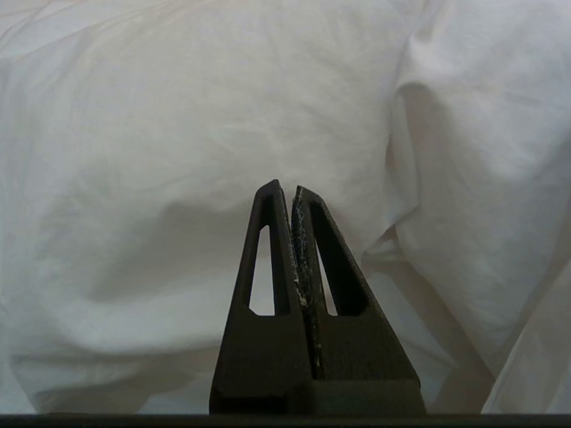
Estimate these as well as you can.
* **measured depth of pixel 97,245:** 18 cm
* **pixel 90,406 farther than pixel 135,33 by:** 6 cm
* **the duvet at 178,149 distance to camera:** 16 cm
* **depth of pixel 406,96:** 15 cm
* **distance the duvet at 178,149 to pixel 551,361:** 18 cm
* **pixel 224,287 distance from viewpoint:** 19 cm
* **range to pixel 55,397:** 23 cm
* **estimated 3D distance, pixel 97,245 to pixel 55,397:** 13 cm
